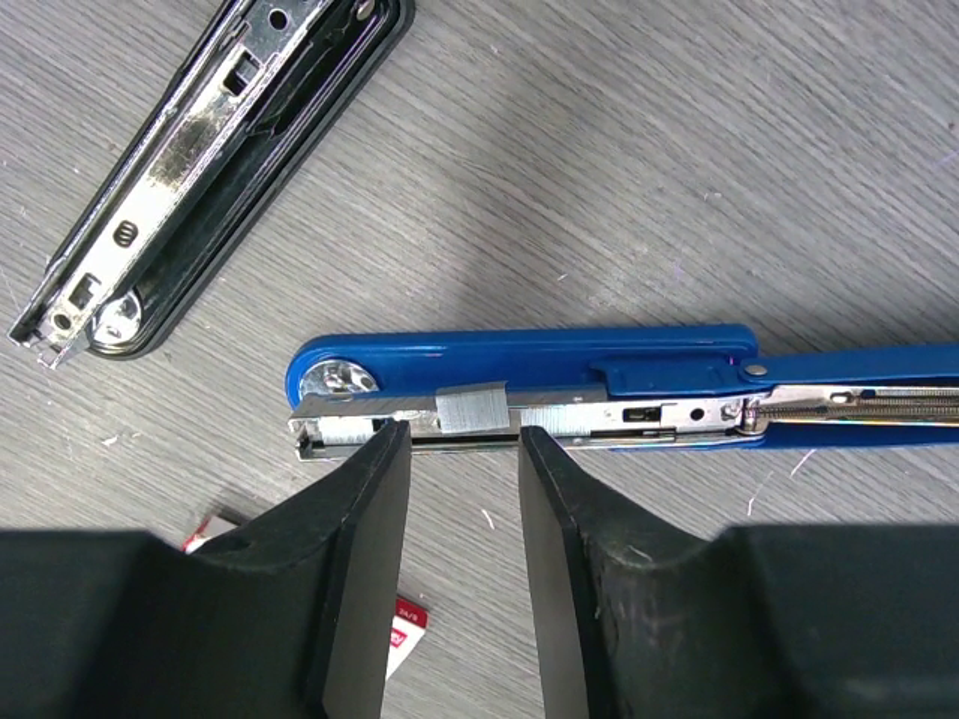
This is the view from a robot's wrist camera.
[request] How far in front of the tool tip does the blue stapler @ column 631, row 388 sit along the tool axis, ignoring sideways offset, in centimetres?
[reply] About 2.0 cm.
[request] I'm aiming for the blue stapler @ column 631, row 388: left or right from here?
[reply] Right.
